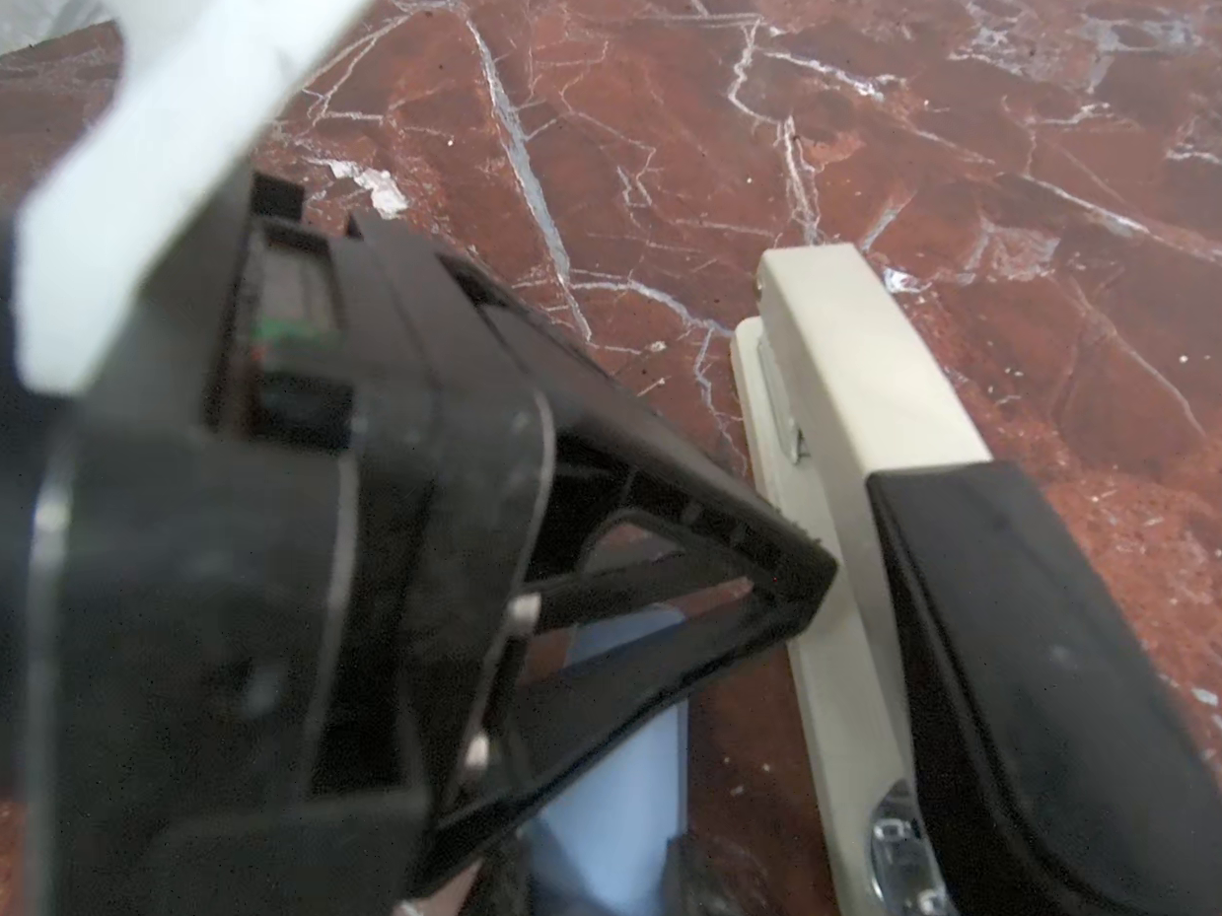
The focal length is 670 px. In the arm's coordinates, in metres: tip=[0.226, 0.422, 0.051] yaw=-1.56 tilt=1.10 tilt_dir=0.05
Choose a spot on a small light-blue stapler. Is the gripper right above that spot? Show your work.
Small light-blue stapler: at (616, 837)
Where the gripper would land: (583, 874)
Error right in the image ≈ 0.005 m
Error up in the image ≈ 0.005 m
Image right, in the arm's axes = (cos(yaw), sin(yaw)) = (cos(-1.56), sin(-1.56)) = (0.011, -1.000)
Image up, in the arm's axes = (-sin(yaw), cos(yaw)) = (1.000, 0.011)
Move = error right × image right + error up × image up = 0.005 × (0.011, -1.000) + 0.005 × (1.000, 0.011) = (0.005, -0.005) m
Goal = tip + move = (0.226, 0.422) + (0.005, -0.005) = (0.231, 0.417) m
Distance to move = √(0.005² + (-0.005)²) = 0.007 m
Lined up (within 0.02 m)? 0.007 < 0.02, so yes
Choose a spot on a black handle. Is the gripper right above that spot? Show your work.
Black handle: at (895, 521)
Where the gripper would land: (583, 874)
Error right in the image ≈ 0.050 m
Error up in the image ≈ 0.042 m
Image right, in the arm's axes = (cos(yaw), sin(yaw)) = (cos(-1.56), sin(-1.56)) = (0.011, -1.000)
Image up, in the arm's axes = (-sin(yaw), cos(yaw)) = (1.000, 0.011)
Move = error right × image right + error up × image up = 0.050 × (0.011, -1.000) + 0.042 × (1.000, 0.011) = (0.043, -0.050) m
Goal = tip + move = (0.226, 0.422) + (0.043, -0.050) = (0.269, 0.372) m
Distance to move = √(0.043² + (-0.050)²) = 0.066 m
Lined up (within 0.02 m)? 0.066 ≥ 0.02, so no
